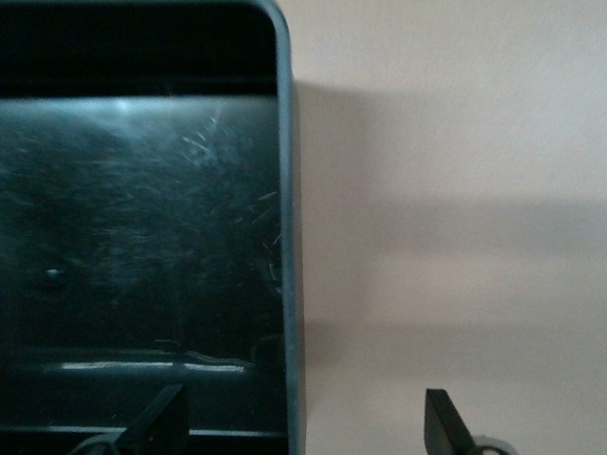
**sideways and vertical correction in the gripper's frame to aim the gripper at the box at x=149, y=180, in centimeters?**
Left by 9.2 centimeters; up by 9.1 centimeters.

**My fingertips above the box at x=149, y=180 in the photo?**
No.

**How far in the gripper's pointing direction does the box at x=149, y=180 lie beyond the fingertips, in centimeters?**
7.1 centimeters.

